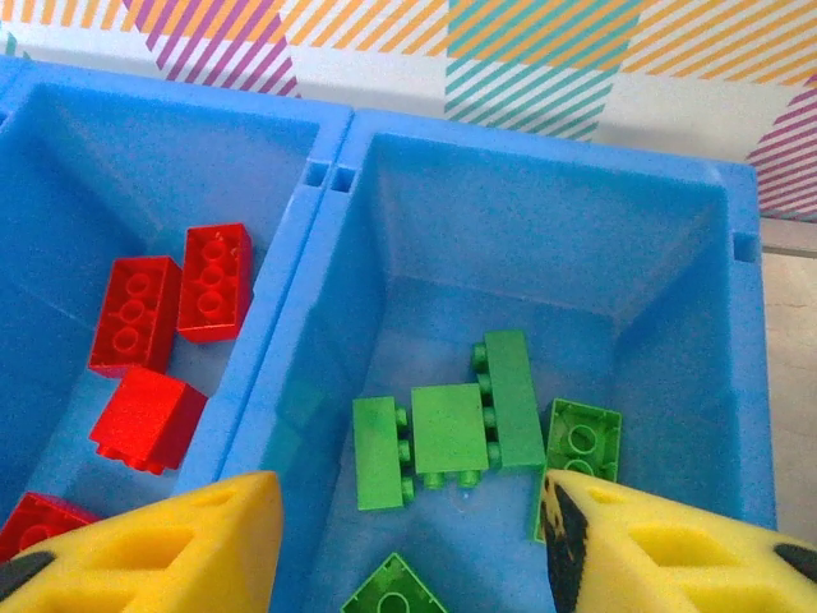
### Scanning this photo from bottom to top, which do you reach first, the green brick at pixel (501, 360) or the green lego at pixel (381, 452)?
the green lego

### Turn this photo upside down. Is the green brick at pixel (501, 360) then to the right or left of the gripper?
left

